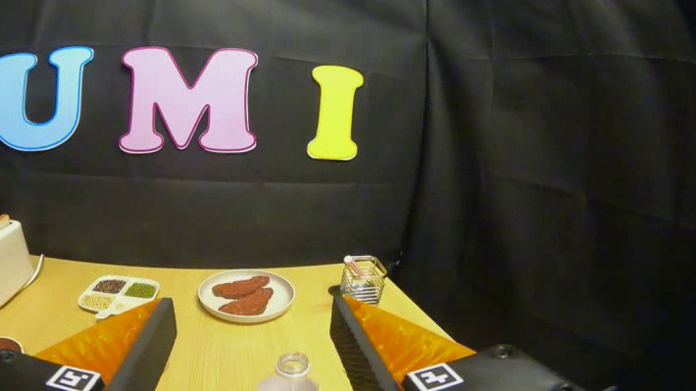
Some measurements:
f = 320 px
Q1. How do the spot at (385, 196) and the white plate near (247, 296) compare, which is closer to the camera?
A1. The white plate near (247, 296).

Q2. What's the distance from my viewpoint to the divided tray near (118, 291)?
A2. 50.4 centimeters.

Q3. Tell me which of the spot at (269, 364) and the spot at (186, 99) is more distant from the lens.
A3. The spot at (186, 99).

